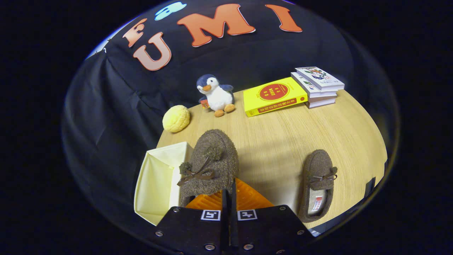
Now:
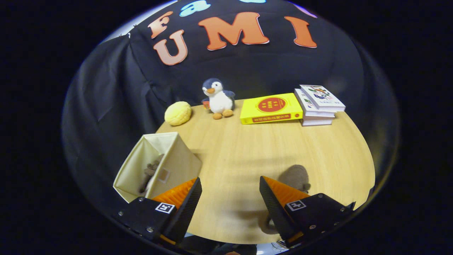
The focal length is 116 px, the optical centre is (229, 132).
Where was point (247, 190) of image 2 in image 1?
[274, 184]
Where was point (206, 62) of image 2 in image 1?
[192, 60]
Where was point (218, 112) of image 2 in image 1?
[219, 109]
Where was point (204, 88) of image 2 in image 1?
[198, 86]
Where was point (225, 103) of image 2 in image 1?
[225, 98]
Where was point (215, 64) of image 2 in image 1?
[203, 60]
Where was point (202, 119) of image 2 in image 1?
[203, 119]
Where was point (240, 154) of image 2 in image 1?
[257, 148]
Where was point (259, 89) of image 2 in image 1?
[254, 79]
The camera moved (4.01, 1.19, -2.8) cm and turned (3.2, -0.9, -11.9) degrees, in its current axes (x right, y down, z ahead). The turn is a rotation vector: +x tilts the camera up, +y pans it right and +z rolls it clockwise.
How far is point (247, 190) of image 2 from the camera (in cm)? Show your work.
Match in image 1: (274, 184)
Lens distortion: too large to triangulate
Estimated depth ~ 28.6 cm
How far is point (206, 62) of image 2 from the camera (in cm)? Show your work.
Match in image 1: (192, 60)
Lens distortion: too large to triangulate
Estimated depth ~ 59.7 cm
